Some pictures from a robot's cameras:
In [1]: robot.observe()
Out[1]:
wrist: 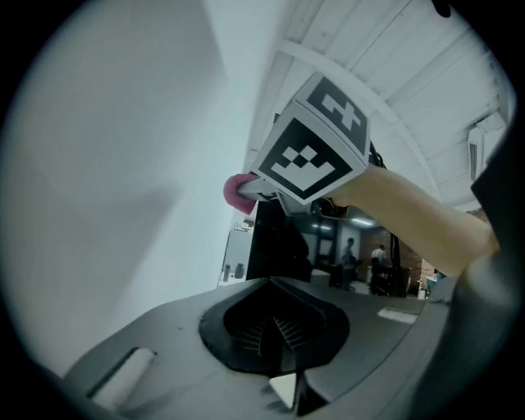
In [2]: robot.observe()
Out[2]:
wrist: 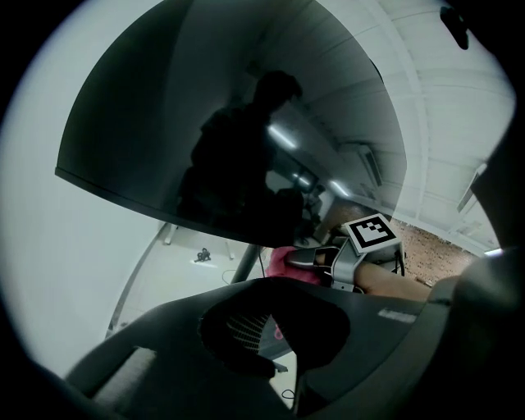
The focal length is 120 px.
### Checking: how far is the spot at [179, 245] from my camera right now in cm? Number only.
138.4

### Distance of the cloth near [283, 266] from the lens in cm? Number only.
22.1

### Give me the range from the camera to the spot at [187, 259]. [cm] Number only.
129.0

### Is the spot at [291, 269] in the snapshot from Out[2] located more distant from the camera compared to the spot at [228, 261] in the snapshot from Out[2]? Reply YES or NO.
NO

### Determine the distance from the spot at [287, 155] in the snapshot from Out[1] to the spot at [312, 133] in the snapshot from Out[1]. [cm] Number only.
2.7

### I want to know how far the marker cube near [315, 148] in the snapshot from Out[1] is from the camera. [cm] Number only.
8.2

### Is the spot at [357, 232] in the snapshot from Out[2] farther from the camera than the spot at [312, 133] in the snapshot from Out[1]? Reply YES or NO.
YES

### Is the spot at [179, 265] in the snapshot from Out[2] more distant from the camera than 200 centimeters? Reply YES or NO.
NO

